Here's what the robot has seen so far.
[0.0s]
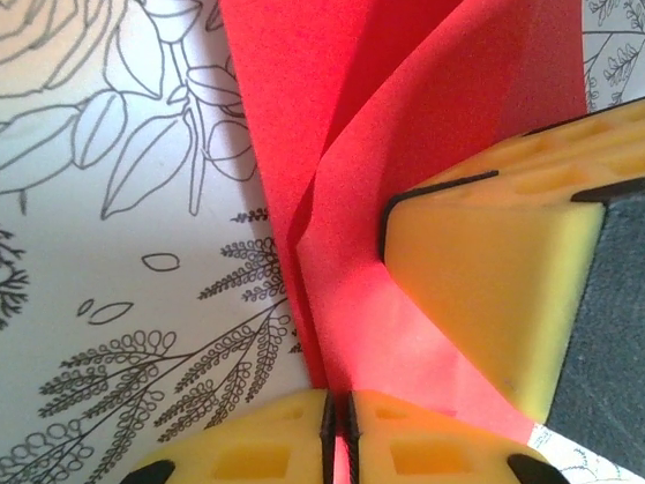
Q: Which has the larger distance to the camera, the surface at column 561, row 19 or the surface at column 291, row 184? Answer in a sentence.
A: Between the surface at column 561, row 19 and the surface at column 291, row 184, the more distant from the lens is the surface at column 561, row 19.
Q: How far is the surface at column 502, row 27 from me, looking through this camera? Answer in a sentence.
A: The estimated depth of the surface at column 502, row 27 from the camera is 0.095 metres.
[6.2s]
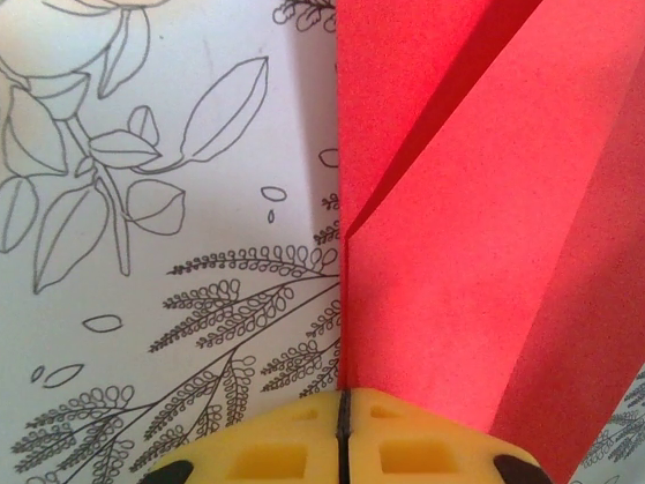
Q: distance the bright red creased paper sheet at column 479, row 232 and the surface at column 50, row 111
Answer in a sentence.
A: The direct distance between the bright red creased paper sheet at column 479, row 232 and the surface at column 50, row 111 works out to 0.078 metres.
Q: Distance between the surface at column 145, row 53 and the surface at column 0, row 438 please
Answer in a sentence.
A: Measured point to point, the surface at column 145, row 53 and the surface at column 0, row 438 are 0.064 metres apart.
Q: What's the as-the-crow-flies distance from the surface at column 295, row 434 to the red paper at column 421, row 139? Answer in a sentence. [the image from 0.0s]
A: The surface at column 295, row 434 and the red paper at column 421, row 139 sit about 0.059 metres from each other.
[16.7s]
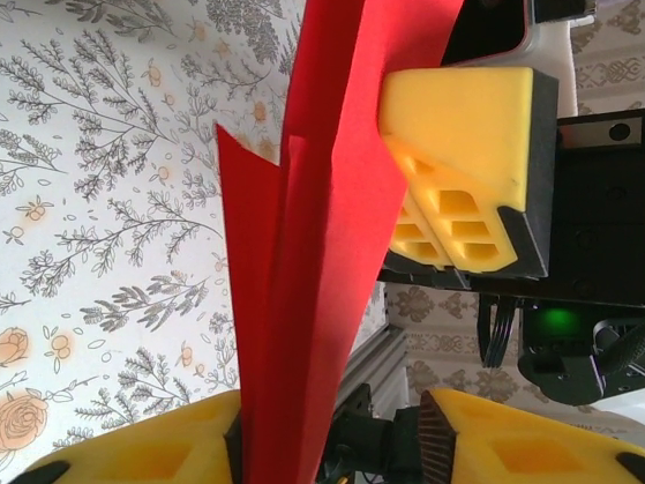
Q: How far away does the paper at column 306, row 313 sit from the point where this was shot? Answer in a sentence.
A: The distance between the lens and the paper at column 306, row 313 is 0.076 metres.
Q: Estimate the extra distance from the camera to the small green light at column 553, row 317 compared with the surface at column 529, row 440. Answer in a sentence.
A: Relative to the camera, the small green light at column 553, row 317 is deeper than the surface at column 529, row 440 by 0.173 metres.
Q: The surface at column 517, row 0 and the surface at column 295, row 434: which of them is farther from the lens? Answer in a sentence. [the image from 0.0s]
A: Checking the surface at column 517, row 0 against the surface at column 295, row 434, the farther from the camera turns out to be the surface at column 517, row 0.
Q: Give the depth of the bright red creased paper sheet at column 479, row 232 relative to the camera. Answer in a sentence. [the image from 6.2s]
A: The distance from the camera to the bright red creased paper sheet at column 479, row 232 is 0.092 metres.
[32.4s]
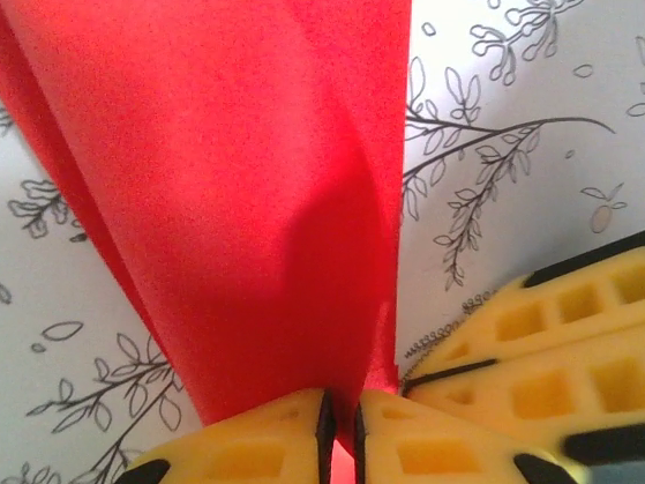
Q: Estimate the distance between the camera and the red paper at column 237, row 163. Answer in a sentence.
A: In camera coordinates, the red paper at column 237, row 163 has a depth of 0.071 metres.
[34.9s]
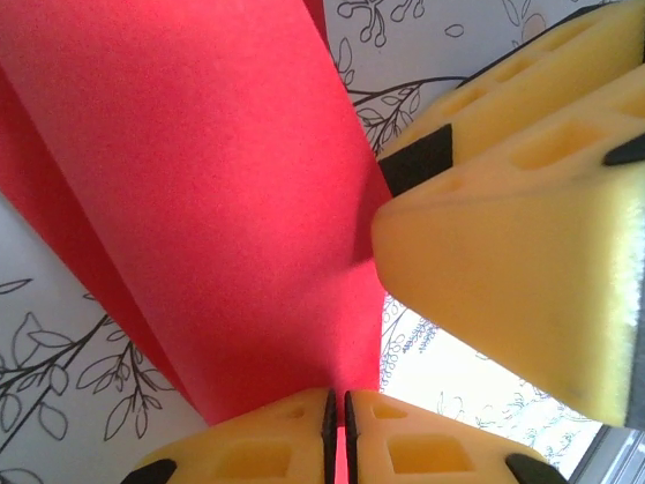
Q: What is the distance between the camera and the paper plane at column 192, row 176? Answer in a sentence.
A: The distance from the camera to the paper plane at column 192, row 176 is 0.071 metres.
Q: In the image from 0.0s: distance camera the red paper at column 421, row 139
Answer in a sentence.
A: By my estimate, the red paper at column 421, row 139 is 0.089 metres from the camera.
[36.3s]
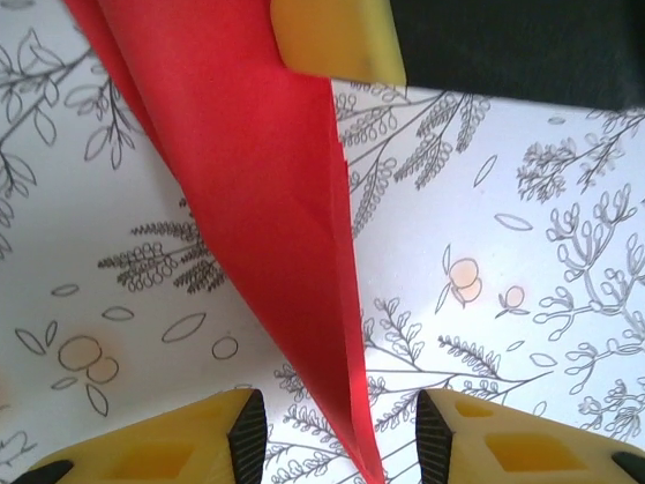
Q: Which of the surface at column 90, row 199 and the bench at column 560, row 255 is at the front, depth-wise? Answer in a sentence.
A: Looking at the surface at column 90, row 199 and the bench at column 560, row 255, the camera sits closer to the surface at column 90, row 199.
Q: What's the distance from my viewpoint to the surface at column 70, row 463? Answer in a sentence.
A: From the viewpoint of this photo, the surface at column 70, row 463 is 0.063 metres away.
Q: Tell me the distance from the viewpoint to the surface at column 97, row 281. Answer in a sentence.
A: The distance from the camera to the surface at column 97, row 281 is 0.102 metres.
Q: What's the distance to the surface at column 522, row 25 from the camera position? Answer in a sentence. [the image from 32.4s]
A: The camera is separated from the surface at column 522, row 25 by 0.095 metres.
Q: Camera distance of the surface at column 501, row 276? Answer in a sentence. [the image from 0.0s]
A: The depth of the surface at column 501, row 276 is 0.065 metres.
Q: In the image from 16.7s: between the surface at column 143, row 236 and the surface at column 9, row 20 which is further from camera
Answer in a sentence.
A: Ranking the surface at column 143, row 236 and the surface at column 9, row 20 by depth, the farther comes out as the surface at column 143, row 236.
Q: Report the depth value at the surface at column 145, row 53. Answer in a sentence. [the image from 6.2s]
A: The distance from the camera to the surface at column 145, row 53 is 0.067 metres.
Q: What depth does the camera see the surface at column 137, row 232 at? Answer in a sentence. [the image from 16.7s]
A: The surface at column 137, row 232 sits 0.300 metres from the camera.
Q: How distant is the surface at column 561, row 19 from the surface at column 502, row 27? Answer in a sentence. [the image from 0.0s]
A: The surface at column 561, row 19 lies at a distance from the surface at column 502, row 27 of about 0.023 metres.
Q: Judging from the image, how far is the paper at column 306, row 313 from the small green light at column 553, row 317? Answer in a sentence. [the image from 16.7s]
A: The actual distance between the paper at column 306, row 313 and the small green light at column 553, row 317 is close to 0.211 metres.
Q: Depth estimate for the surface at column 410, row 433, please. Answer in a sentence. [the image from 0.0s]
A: The surface at column 410, row 433 has a depth from the camera of 0.069 metres.
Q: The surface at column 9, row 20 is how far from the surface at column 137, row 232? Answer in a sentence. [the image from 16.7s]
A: The estimated distance from the surface at column 9, row 20 to the surface at column 137, row 232 is 0.132 metres.
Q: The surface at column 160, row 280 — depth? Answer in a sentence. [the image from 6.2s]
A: The camera is separated from the surface at column 160, row 280 by 0.074 metres.
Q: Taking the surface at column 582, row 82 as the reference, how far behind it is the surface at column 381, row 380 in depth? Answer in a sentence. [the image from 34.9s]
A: Subtracting the depth of the surface at column 582, row 82 from that of the surface at column 381, row 380 gives 0.034 metres.
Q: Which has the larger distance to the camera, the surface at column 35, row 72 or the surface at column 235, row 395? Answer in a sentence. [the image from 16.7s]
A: Depth comparison of the surface at column 35, row 72 and the surface at column 235, row 395: the farther is the surface at column 35, row 72.
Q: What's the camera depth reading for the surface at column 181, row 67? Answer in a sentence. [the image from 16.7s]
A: The surface at column 181, row 67 has a depth from the camera of 0.342 metres.
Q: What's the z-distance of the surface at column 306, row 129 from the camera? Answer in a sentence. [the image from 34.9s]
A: The picture puts the surface at column 306, row 129 at a depth of 0.076 metres.
